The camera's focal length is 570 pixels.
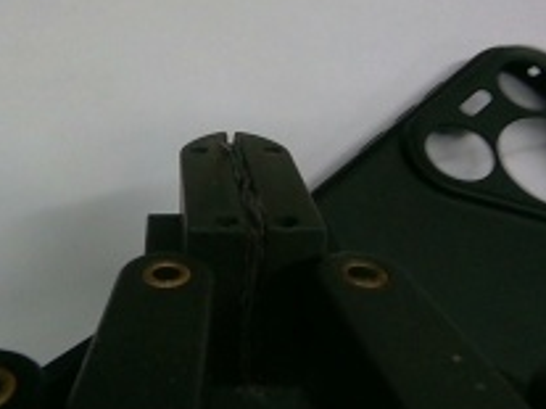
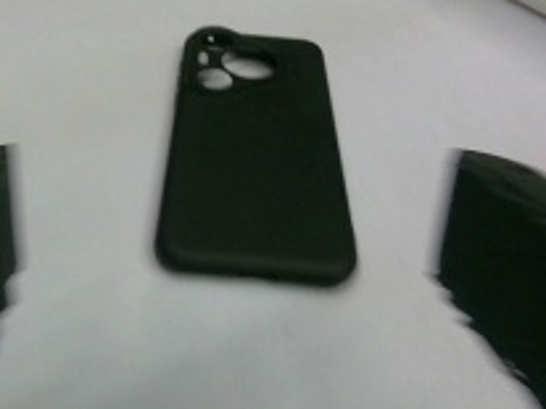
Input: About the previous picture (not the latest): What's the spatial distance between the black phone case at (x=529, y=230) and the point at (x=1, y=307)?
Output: Straight line: 0.128 meters.
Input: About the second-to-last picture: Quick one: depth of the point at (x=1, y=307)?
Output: The depth is 0.127 meters.
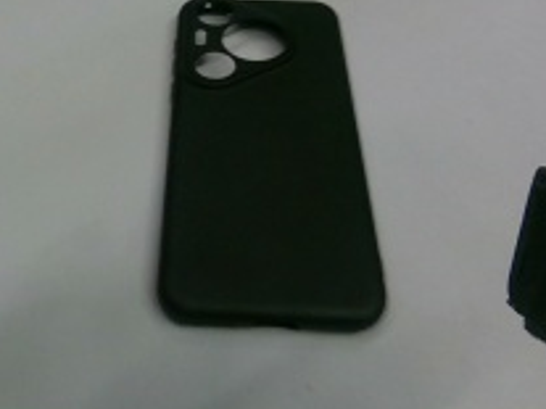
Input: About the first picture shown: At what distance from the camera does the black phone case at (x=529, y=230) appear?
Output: That's 0.151 meters.
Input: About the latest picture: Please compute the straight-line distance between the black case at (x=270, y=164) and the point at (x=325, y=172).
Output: Approximately 0.021 meters.
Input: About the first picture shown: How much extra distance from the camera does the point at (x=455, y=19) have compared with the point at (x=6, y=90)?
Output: Roughly 0.044 meters farther from the camera.
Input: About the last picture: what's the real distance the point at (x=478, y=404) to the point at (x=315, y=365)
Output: About 0.051 meters.
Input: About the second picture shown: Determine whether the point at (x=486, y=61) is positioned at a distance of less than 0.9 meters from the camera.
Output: yes
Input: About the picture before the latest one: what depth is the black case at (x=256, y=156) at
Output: I'd estimate 0.254 meters.
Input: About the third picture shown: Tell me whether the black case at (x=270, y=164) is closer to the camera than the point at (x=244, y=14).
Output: yes
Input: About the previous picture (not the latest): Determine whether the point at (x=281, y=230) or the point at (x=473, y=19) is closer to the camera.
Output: The point at (x=281, y=230) is the nearer one.
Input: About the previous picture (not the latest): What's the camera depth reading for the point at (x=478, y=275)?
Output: 0.094 meters or so.
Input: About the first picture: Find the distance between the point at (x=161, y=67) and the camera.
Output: The camera is 0.169 meters from the point at (x=161, y=67).
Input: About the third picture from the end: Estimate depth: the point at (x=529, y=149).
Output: Close to 0.169 meters.
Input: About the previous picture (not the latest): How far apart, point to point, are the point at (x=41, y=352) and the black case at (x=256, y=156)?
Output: Around 0.121 meters, point to point.
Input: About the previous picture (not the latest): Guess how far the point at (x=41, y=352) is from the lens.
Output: Approximately 0.186 meters.
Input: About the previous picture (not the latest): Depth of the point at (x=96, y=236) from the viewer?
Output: Its depth is about 0.222 meters.
